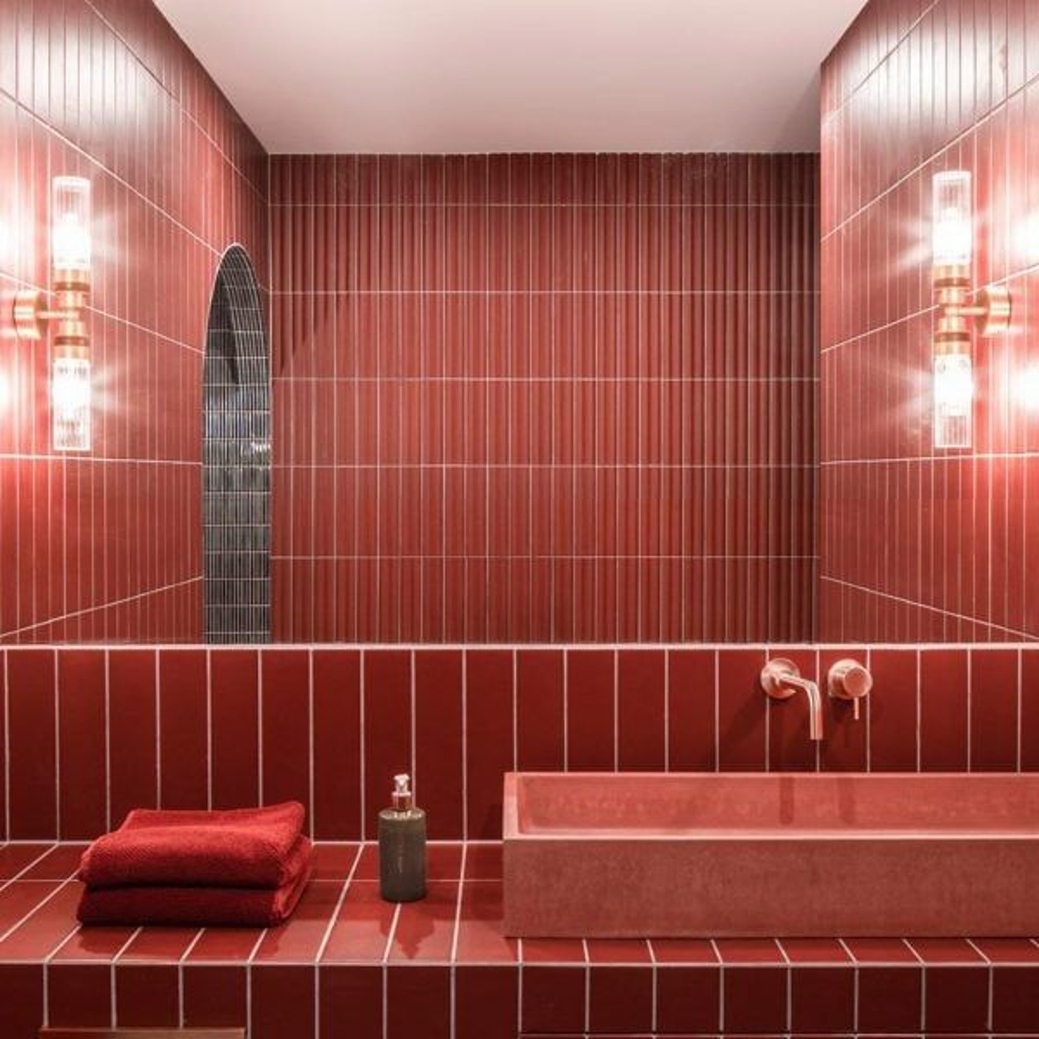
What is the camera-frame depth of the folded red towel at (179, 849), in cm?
157.0
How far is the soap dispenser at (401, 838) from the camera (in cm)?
166.6
